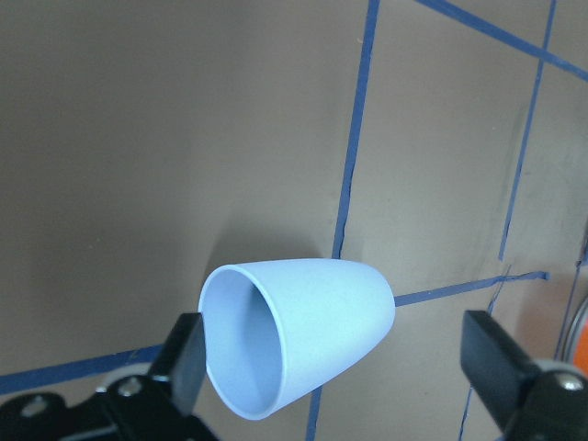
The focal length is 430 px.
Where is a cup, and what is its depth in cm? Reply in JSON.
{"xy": [288, 323], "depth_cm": 19.1}
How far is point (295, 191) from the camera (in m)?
0.27
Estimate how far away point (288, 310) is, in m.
0.20
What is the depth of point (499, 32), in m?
0.38
